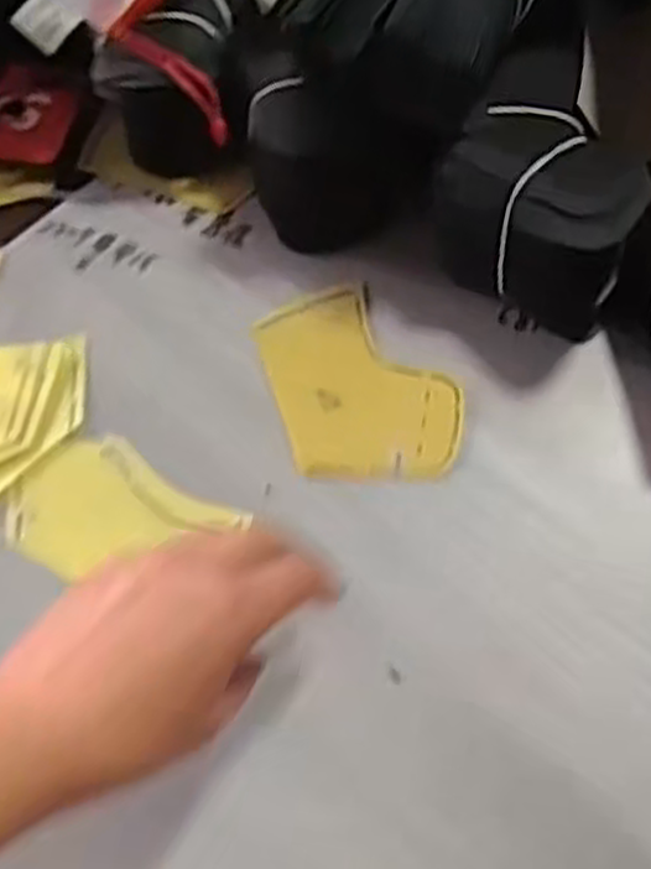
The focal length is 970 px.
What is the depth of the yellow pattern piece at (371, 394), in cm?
54.0
